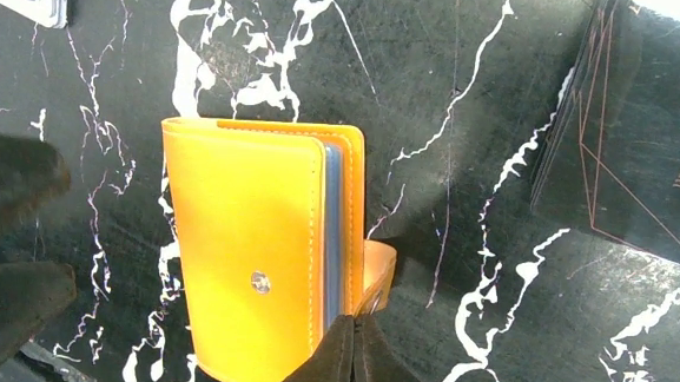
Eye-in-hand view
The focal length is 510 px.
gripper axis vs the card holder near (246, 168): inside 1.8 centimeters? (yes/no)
No.
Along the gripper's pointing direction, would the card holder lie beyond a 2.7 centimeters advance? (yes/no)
Yes.
